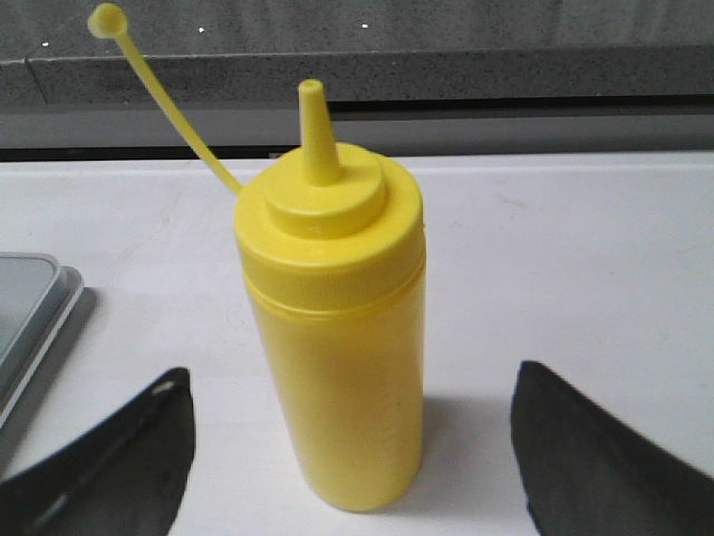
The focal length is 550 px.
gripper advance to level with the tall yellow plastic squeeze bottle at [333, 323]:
0.05m.
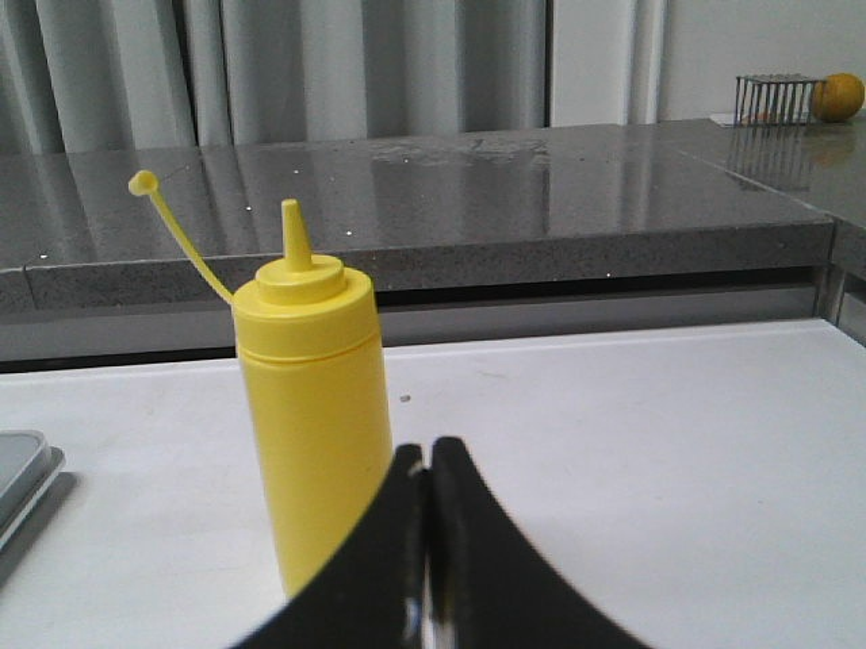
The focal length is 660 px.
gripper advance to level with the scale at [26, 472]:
0.24m.
